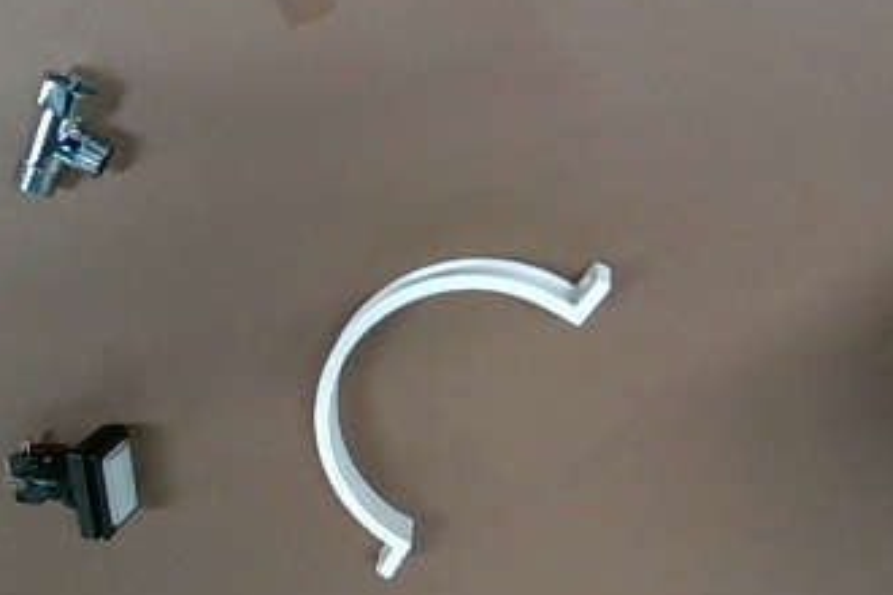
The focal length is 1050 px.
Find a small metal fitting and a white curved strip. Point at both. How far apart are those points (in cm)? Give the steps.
Small metal fitting: pixel (60, 131), depth ≈ 47.8 cm
White curved strip: pixel (331, 398), depth ≈ 52.0 cm
Difference across the image ≈ 17.3 cm
Depth difference = 52.0 − 47.8 = 4.2 cm
Straight-line distance = √(difference across the image² + depth difference²) = √(17.3² + 4.2²) = 17.8 cm
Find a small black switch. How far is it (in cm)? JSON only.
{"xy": [87, 480], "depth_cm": 51.4}
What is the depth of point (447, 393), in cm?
52.9
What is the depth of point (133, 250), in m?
0.51
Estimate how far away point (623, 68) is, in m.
0.47
